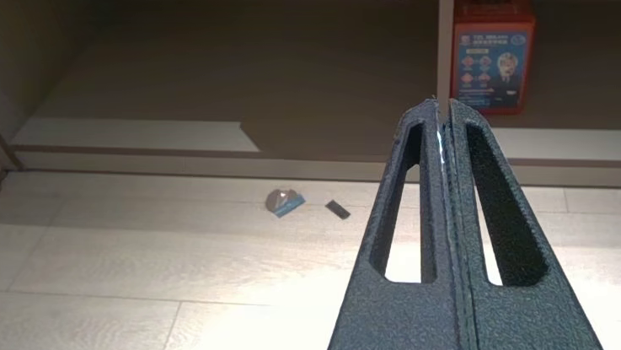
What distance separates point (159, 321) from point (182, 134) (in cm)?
33.4

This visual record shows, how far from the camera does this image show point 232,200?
3.289 ft

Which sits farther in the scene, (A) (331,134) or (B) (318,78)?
(B) (318,78)

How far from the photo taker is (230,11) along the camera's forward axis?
1.267m

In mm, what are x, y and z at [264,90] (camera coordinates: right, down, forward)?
(-84, -165, 1082)

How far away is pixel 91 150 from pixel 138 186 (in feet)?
0.337

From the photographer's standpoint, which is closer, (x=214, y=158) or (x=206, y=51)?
(x=214, y=158)

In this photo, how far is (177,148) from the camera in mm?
1013

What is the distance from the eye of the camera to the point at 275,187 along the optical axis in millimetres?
1009

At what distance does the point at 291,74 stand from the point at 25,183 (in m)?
0.529

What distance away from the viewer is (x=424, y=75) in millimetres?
1038

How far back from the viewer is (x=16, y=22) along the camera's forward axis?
106.6cm

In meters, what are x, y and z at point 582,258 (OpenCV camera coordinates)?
(0.431, 0.133, 0.822)

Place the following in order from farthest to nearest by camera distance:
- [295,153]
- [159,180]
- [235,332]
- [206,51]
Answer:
[206,51] → [159,180] → [295,153] → [235,332]

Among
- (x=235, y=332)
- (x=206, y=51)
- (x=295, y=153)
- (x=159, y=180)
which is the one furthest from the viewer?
(x=206, y=51)

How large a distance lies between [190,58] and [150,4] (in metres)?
0.252

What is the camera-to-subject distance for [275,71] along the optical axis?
111.4 centimetres

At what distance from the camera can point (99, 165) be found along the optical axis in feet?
3.518

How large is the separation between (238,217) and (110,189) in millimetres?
256

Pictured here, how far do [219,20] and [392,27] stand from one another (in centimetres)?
39.0

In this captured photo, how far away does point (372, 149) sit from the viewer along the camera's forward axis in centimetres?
94.5

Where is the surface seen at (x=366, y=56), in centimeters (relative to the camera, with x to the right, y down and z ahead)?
(11.8, -24.3, 110.1)
